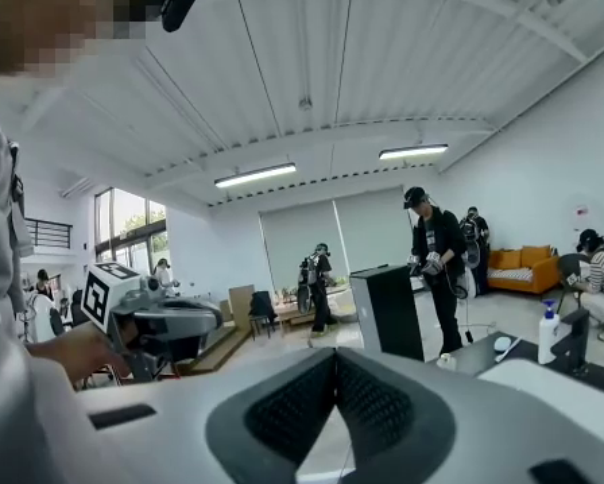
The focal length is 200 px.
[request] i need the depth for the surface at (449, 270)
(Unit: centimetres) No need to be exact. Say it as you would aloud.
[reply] One hundred forty centimetres.
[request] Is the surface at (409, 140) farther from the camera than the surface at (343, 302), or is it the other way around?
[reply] The surface at (343, 302).
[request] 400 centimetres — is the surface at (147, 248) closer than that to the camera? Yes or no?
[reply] No.
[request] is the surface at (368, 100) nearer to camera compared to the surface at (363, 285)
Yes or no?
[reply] No.
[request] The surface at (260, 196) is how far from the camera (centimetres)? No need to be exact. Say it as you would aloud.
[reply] Four hundred fifty-five centimetres.
